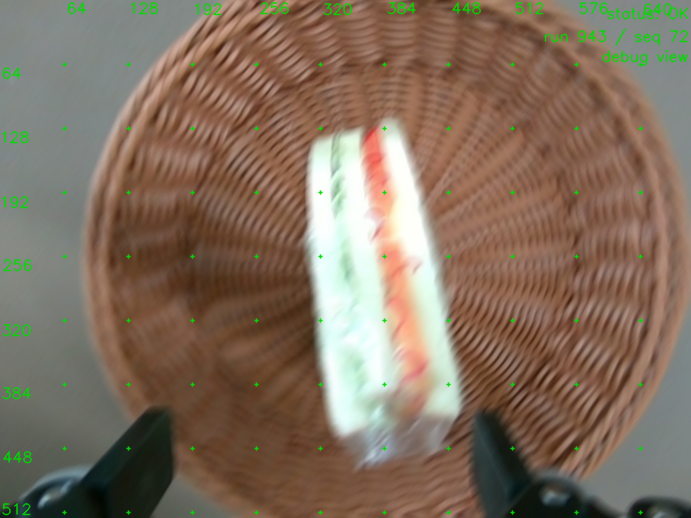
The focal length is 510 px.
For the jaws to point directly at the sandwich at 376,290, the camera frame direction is up.
